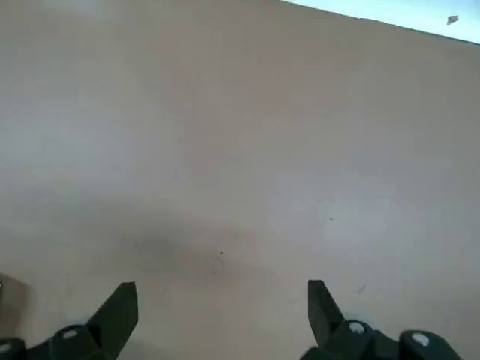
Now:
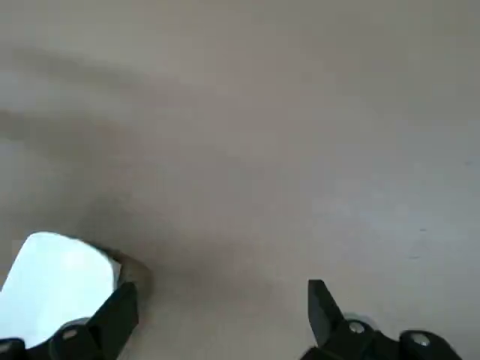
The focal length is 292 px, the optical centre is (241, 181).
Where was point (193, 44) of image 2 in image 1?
[61, 107]
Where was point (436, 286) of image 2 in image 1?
[225, 292]
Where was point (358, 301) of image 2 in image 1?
[172, 304]
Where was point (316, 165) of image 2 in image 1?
[149, 205]
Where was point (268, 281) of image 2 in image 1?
[111, 292]
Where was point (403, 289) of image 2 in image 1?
[204, 294]
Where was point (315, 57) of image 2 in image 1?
[153, 120]
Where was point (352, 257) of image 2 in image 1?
[170, 273]
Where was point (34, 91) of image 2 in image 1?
out of view
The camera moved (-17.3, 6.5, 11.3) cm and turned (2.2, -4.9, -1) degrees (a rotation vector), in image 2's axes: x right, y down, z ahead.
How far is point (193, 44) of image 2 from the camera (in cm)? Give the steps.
In image 1: (61, 107)
Lens distortion: small
Without the rotation = (61, 107) rotated by (-2.2, 4.9, 1) degrees = (96, 119)
Disparity in x = 96 - 193 = -97 px
Pixels from centre = 96 - 241 = -145 px
Depth = (focal length * move right - pixels from centre * move ahead) / disparity = (292 * (-17.3) - (-145) * 11.3) / (-97) = (-5051.6 - (-1638.5)) / (-97) = -3413.1 / (-97) = 35.2 cm
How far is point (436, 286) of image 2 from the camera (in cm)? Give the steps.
In image 1: (225, 292)
Lens distortion: small
Without the rotation = (225, 292) rotated by (-2.2, 4.9, 1) degrees = (248, 305)
Disparity in x = 248 - 436 = -188 px
Pixels from centre = 248 - 241 = 7 px
Depth = (focal length * move right - pixels from centre * move ahead) / disparity = (292 * (-17.3) - 7 * 11.3) / (-188) = (-5051.6 - 79.1) / (-188) = -5130.7 / (-188) = 27.3 cm
